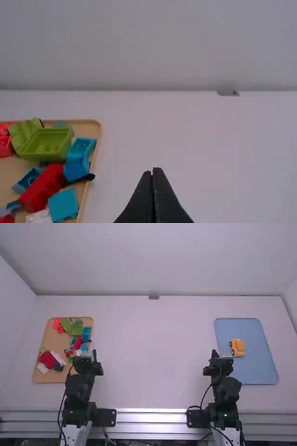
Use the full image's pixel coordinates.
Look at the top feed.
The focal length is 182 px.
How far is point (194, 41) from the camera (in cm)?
51.4
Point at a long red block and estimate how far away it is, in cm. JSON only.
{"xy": [44, 188], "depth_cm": 25.2}
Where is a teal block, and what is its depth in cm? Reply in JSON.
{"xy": [63, 205], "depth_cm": 23.8}
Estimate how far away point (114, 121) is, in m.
0.433
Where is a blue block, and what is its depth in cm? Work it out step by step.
Location: (76, 159)
Endpoints: (67, 156), (89, 162)
Size in pixels = sqrt((89 - 67)^2 + (162 - 156)^2) = 23 px
Physical size: about 4.0 cm
Distance = focal length * physical size / size in pixels = 182 * 4.0 / 23 = 31.7 cm
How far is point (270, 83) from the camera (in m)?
0.596
